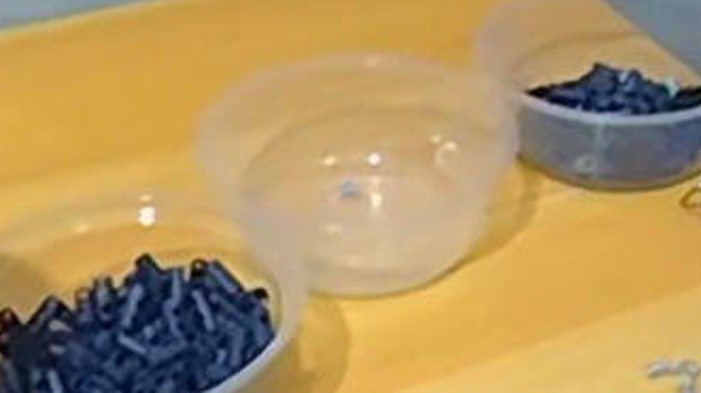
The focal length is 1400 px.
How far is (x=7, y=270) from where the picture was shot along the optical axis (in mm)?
671

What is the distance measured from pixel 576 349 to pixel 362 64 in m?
0.18

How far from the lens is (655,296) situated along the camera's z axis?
627 mm

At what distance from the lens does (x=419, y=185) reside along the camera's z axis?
2.306ft

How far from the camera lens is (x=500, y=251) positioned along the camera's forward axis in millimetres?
656

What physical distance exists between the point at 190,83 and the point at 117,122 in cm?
5.0

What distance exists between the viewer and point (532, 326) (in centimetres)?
61.8

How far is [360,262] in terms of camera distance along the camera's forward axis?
26.13 inches

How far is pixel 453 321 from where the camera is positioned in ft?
2.03

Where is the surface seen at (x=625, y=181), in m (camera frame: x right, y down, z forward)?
(0.137, -0.007, 0.691)

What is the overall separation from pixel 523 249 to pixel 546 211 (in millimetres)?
33

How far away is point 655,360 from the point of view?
587 millimetres

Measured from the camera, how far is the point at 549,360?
59.7cm

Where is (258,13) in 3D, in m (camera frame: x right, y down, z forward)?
(-0.056, -0.111, 0.857)

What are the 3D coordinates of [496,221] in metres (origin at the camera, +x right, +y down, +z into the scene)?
(0.071, 0.012, 0.679)

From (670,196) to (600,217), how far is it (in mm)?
39
